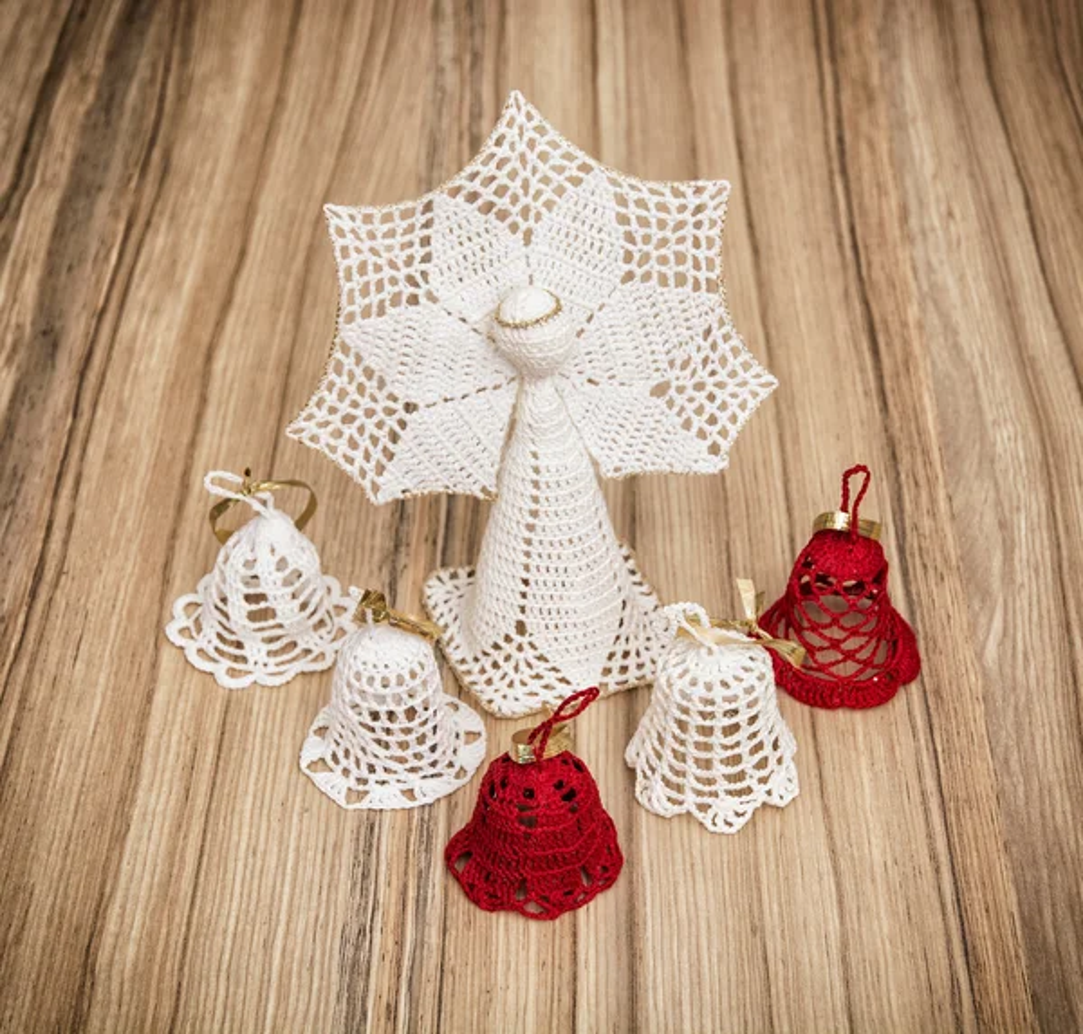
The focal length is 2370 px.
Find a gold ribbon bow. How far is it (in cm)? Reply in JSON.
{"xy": [744, 628], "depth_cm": 73.9}
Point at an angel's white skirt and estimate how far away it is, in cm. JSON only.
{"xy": [546, 578], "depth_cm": 77.4}
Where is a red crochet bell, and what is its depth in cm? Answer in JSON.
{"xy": [843, 614], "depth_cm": 79.7}
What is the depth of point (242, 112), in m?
1.019
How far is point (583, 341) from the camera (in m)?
0.764
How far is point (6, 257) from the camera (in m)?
0.964
